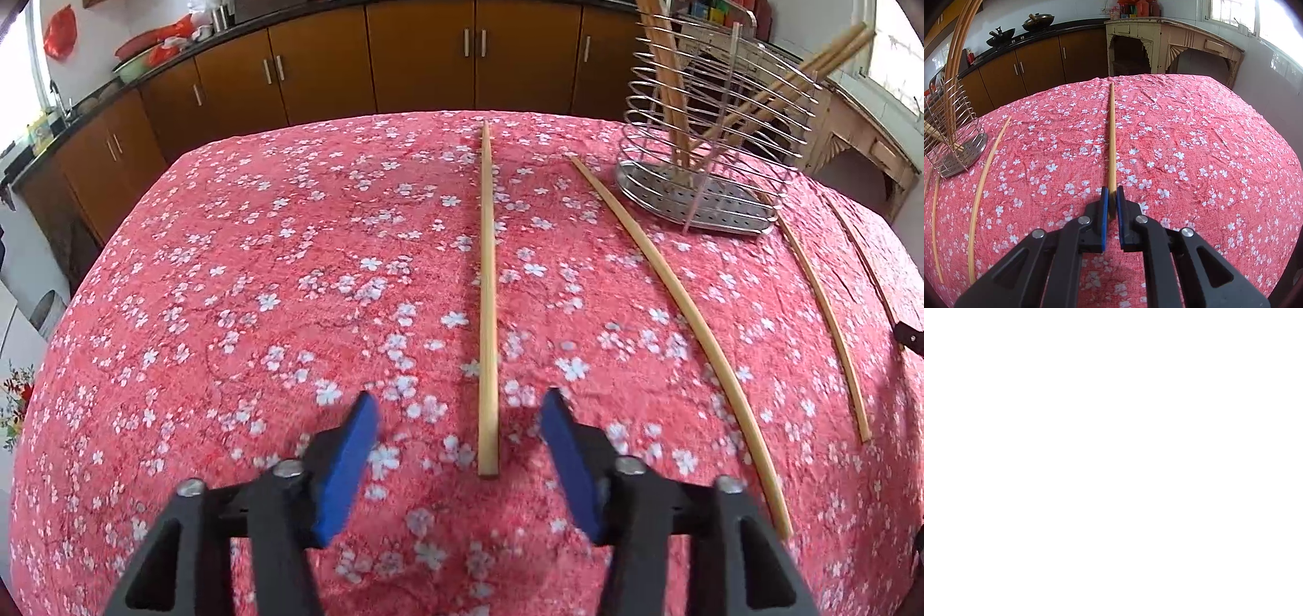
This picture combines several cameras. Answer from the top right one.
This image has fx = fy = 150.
(1) Estimate the camera's range to the pale old side table near column 1161, row 41.
Solution: It's roughly 44.3 centimeters from the lens.
(2) Taking the spot at column 985, row 154 as the closer one, how much farther is the spot at column 1061, row 96?
Solution: 9.2 centimeters, approximately.
(3) Looking at this photo, is the spot at column 1092, row 131 farther from the camera than the spot at column 1236, row 198? Return a boolean.
Solution: true
(4) From where this photo was taken, how far away is the spot at column 1066, row 195?
Solution: Depth: 12.3 centimeters.
(5) Which sits further from the lens, the spot at column 1037, row 60 or the chopstick near column 1112, row 133?
Solution: The spot at column 1037, row 60 lies farther out.
(6) Kindly provide the distance between the pale old side table near column 1161, row 41 and the chopstick near column 1112, row 133.
Solution: Around 53.8 centimeters.
(7) What's the z-distance of the spot at column 1183, row 47 from the camera?
Solution: I'd say 48.1 centimeters.
